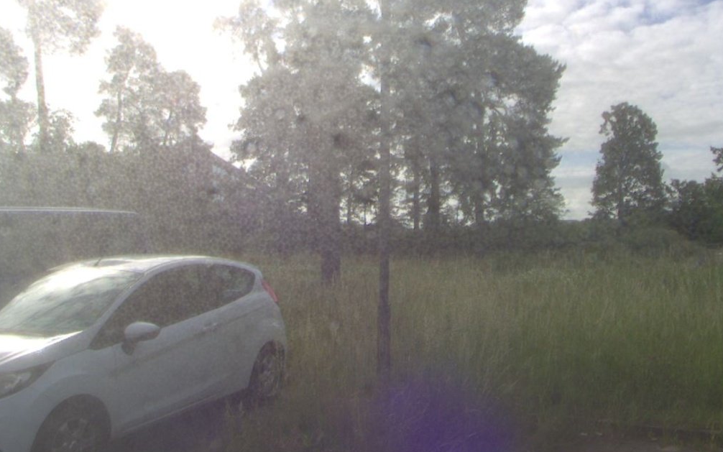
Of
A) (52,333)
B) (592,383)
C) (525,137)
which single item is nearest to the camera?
(52,333)

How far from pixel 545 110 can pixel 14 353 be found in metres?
47.3

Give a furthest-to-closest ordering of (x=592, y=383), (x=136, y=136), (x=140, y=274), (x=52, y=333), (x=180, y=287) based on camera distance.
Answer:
1. (x=136, y=136)
2. (x=592, y=383)
3. (x=180, y=287)
4. (x=140, y=274)
5. (x=52, y=333)

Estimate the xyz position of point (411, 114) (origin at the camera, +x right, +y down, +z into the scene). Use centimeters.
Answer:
(361, -790, 5304)

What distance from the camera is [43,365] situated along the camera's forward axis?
4414 millimetres

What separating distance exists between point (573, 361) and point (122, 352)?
4411mm

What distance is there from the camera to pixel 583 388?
6958 millimetres

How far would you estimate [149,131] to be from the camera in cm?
6519

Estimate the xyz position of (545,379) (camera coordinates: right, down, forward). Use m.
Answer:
(1.67, 1.35, 6.54)

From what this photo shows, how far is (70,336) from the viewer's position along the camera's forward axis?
4724mm

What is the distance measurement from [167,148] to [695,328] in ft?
192

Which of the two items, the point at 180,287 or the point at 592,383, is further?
the point at 592,383

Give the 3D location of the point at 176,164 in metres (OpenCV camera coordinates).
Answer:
(-16.03, -5.10, 60.22)

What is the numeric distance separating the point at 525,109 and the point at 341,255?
1270 inches

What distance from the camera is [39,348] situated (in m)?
4.53

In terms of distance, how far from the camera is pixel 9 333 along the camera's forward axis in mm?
4793

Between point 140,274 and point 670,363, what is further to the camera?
point 670,363

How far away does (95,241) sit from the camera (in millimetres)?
8057

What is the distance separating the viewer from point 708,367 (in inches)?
259

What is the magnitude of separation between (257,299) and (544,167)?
41711 millimetres

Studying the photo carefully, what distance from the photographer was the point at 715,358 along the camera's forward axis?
6733 millimetres

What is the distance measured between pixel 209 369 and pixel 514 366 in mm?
2502

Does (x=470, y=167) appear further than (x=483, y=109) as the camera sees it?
Yes
